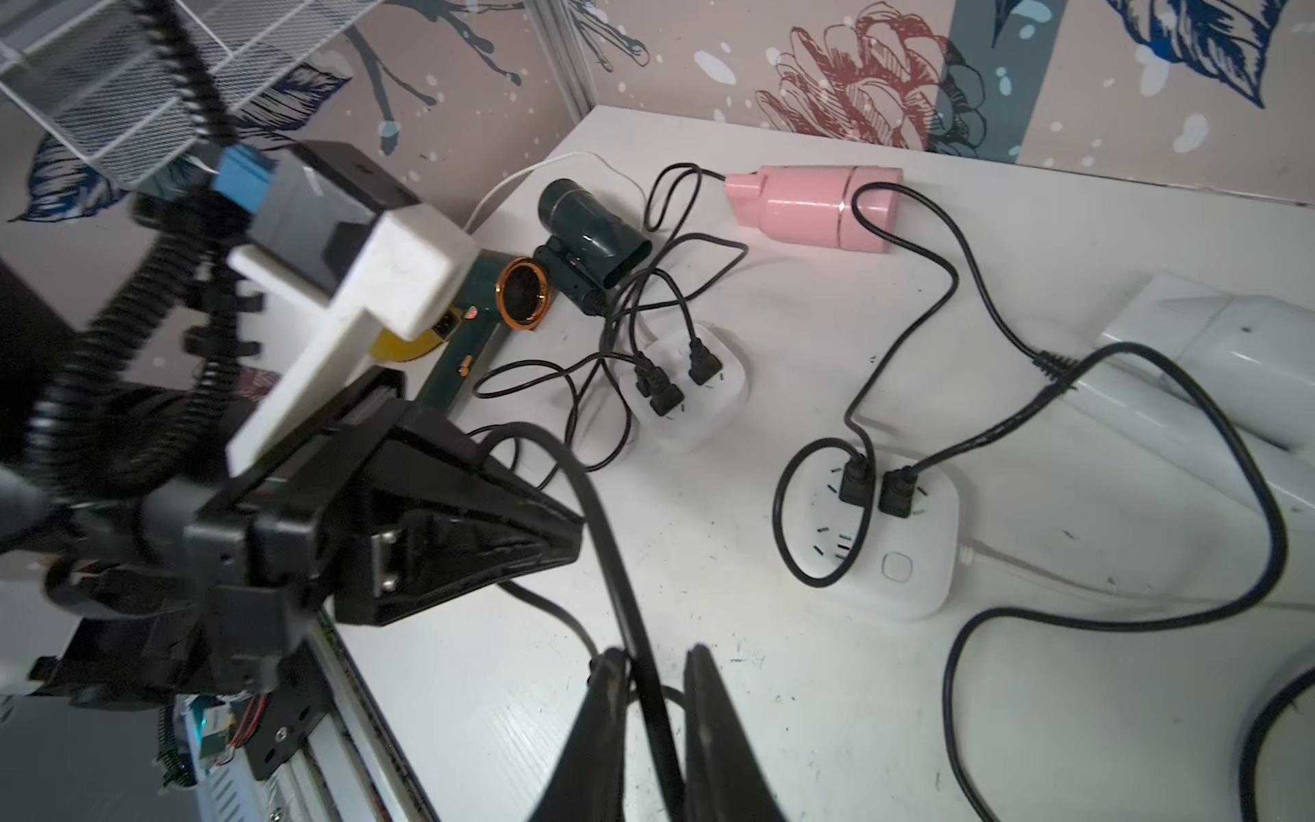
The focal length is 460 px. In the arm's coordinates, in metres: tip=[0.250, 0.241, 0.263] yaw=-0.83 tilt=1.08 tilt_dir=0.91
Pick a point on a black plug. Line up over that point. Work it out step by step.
Black plug: pixel (705, 364)
Where the gripper would land: (656, 669)
Error right in the picture ~ -0.022 m (measured parallel to the ground, though from here the point appears right of the landing spot)
Error up in the picture ~ 0.231 m
Picture right, in the arm's axes = (cos(yaw), sin(yaw)) = (cos(-0.83), sin(-0.83)) = (0.675, -0.738)
Picture up, in the arm's axes = (-sin(yaw), cos(yaw)) = (0.738, 0.675)
Move = error right * picture right + error up * picture up = -0.022 * (0.675, -0.738) + 0.231 * (0.738, 0.675) = (0.156, 0.172) m
Target = tip + move = (0.250, 0.241) + (0.156, 0.172) = (0.406, 0.413) m
Distance to move = sqrt(0.156**2 + 0.172**2) = 0.232 m
Lined up before moving (within 0.02 m)? 0.232 >= 0.02, so no
